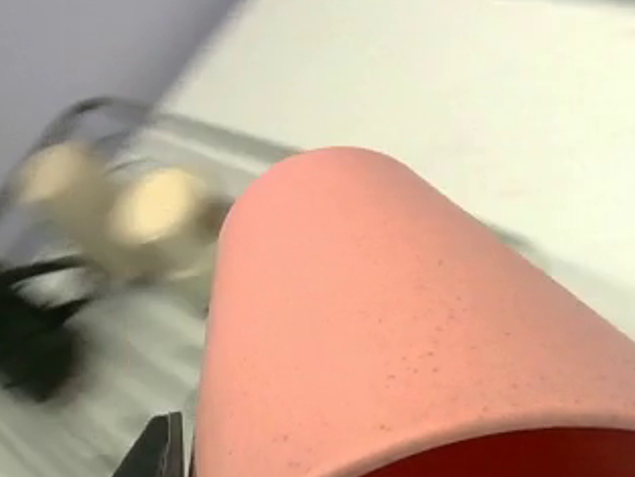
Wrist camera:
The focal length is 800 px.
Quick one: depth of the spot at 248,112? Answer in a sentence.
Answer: It's roughly 71.1 cm from the lens.
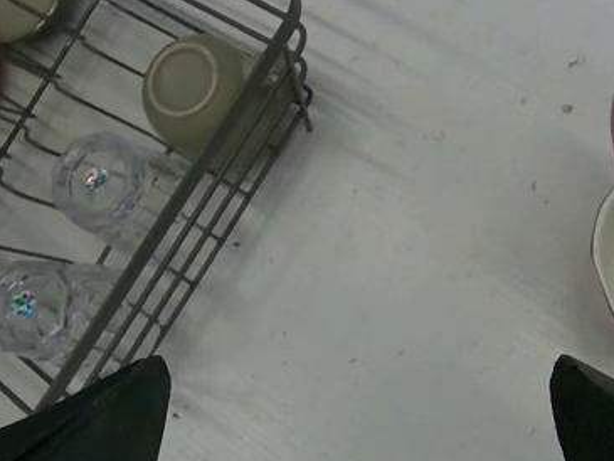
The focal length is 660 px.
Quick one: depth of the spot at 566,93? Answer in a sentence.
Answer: It's roughly 35.9 cm from the lens.
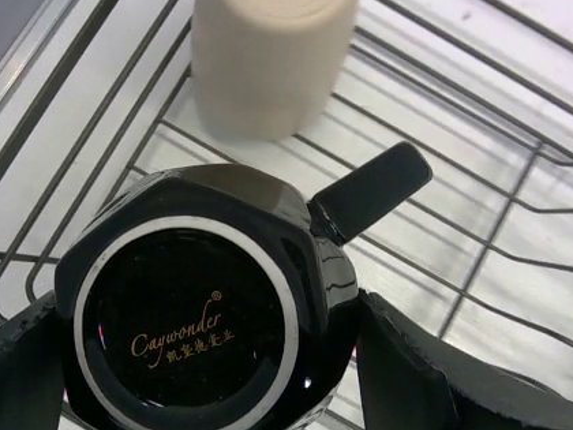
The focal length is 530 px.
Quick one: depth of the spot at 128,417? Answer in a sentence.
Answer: It's roughly 11.5 cm from the lens.
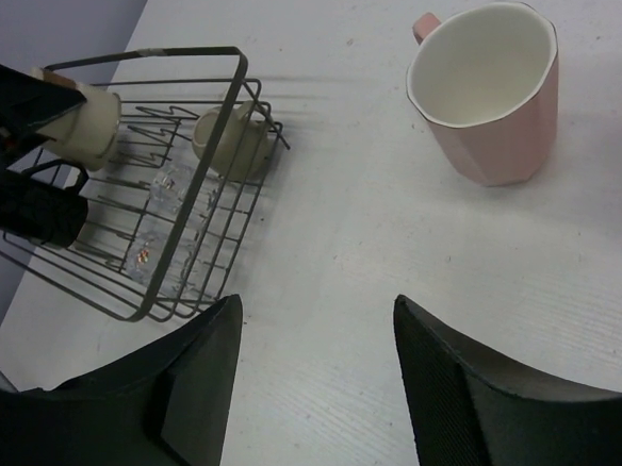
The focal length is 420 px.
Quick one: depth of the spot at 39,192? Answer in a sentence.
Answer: It's roughly 53.0 cm from the lens.
